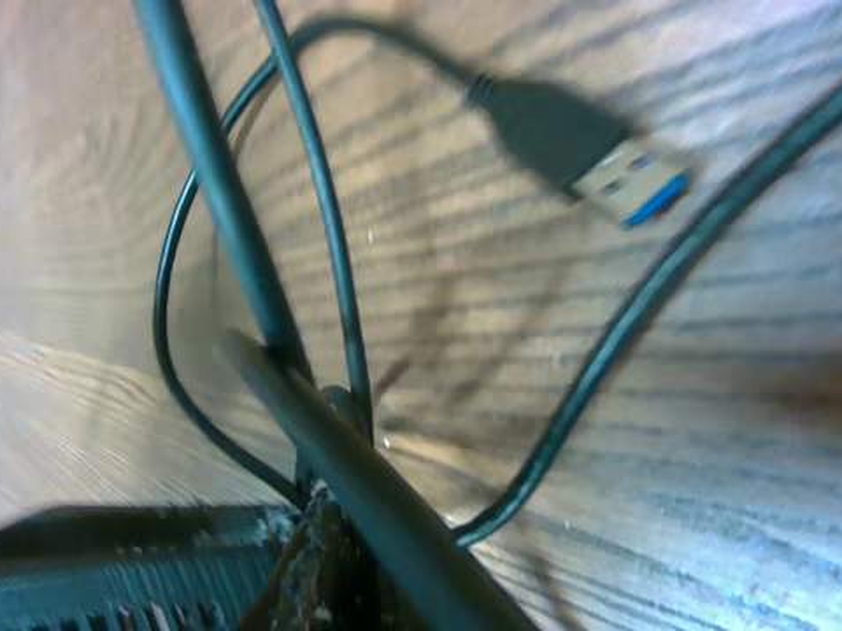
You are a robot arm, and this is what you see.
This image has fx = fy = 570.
So how far away from us is the USB plug near (565,137) in this picture in inches? Roughly is fine. Answer in a sentence. Answer: The depth is 4 inches.
